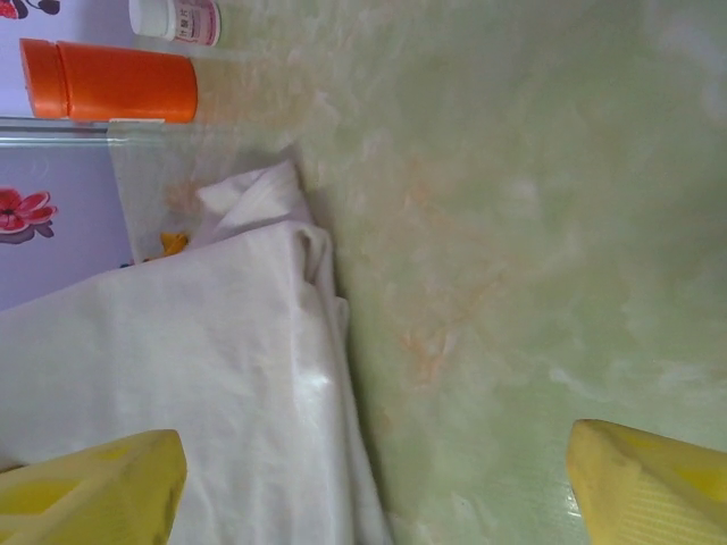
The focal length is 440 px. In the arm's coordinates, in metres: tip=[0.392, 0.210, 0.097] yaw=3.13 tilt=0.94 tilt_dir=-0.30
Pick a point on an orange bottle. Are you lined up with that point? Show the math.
Orange bottle: at (114, 82)
Spot straight below the gripper: (576, 351)
Gap right in the picture ~ -0.308 m
Gap up in the picture ~ 0.132 m
Picture right, in the arm's axes = (cos(yaw), sin(yaw)) = (cos(3.13), sin(3.13)) = (-1.000, 0.012)
Picture up, in the arm's axes = (-sin(yaw), cos(yaw)) = (-0.012, -1.000)
Move = gap right * picture right + gap up * picture up = -0.308 * (-1.000, 0.012) + 0.132 * (-0.012, -1.000) = (0.306, -0.136) m
New position = tip + move = (0.392, 0.210) + (0.306, -0.136) = (0.698, 0.074) m
Length of the move = sqrt(0.306**2 + (-0.136)**2) = 0.335 m
Lined up (within 0.02 m)? 0.335 >= 0.02, so no
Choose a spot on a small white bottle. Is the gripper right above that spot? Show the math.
Small white bottle: at (176, 19)
Spot straight below the gripper: (576, 351)
Gap right in the picture ~ -0.250 m
Gap up in the picture ~ 0.162 m
Picture right, in the arm's axes = (cos(yaw), sin(yaw)) = (cos(3.13), sin(3.13)) = (-1.000, 0.012)
Picture up, in the arm's axes = (-sin(yaw), cos(yaw)) = (-0.012, -1.000)
Move = gap right * picture right + gap up * picture up = -0.250 * (-1.000, 0.012) + 0.162 * (-0.012, -1.000) = (0.248, -0.165) m
New position = tip + move = (0.392, 0.210) + (0.248, -0.165) = (0.640, 0.045) m
Length of the move = sqrt(0.248**2 + (-0.165)**2) = 0.298 m
Lined up (within 0.02 m)? 0.298 >= 0.02, so no
